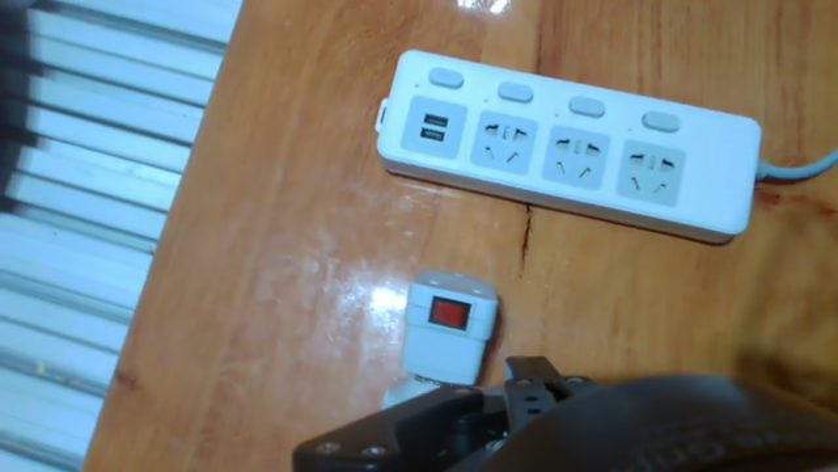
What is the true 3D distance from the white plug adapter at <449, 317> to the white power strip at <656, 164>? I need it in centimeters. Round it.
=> 15 centimetres.
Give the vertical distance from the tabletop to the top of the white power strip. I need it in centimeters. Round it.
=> 3 centimetres.
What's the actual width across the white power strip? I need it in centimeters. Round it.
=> 7 centimetres.
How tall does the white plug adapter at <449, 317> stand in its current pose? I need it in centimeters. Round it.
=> 8 centimetres.
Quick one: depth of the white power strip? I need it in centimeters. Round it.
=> 34 centimetres.
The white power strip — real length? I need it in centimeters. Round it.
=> 22 centimetres.
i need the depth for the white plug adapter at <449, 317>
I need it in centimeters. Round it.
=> 28 centimetres.
